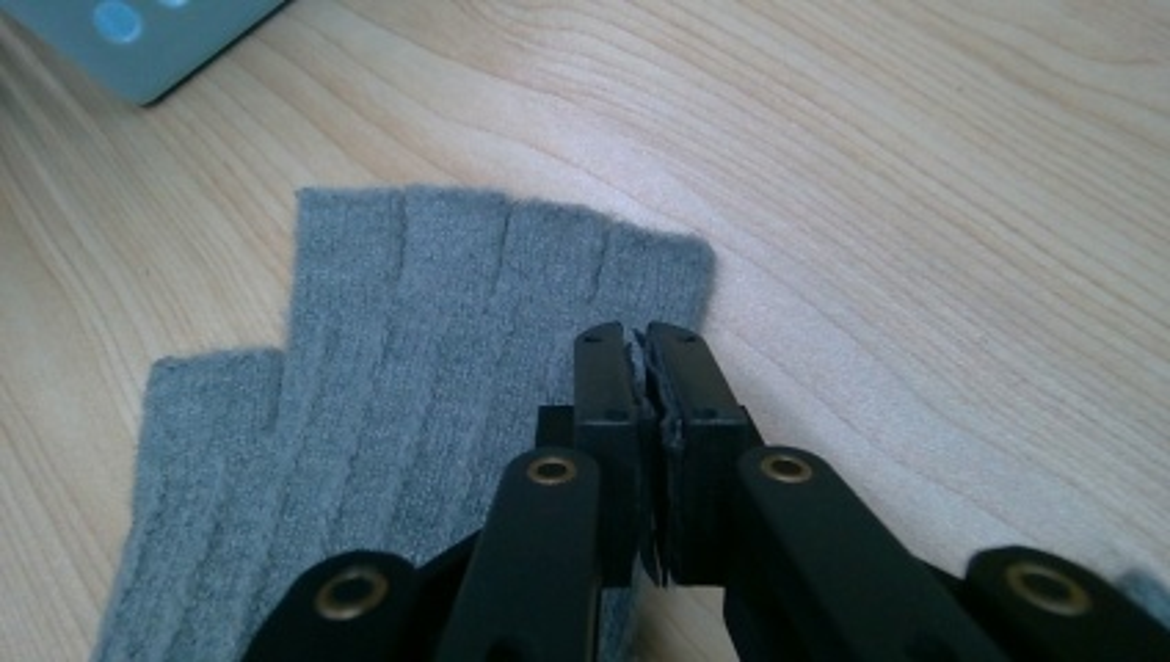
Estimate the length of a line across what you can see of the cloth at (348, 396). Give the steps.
Physical span ≈ 12.4 cm
Edge pixels: (102, 625), (556, 205)
Span in pixels = √((556 - 102)² + (625 - 205)²) = 618 px
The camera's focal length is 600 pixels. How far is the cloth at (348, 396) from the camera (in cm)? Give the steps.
Distance = focal length · physical span / span in pixels = 600 · 12.4 / 618 = 12.0 cm
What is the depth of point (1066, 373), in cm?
11.6
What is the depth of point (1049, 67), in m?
0.139
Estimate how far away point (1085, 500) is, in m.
0.108
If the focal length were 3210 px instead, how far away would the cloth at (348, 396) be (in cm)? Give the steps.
Distance = focal length · physical span / span in pixels = 3210 · 12.4 / 618 = 64.4 cm
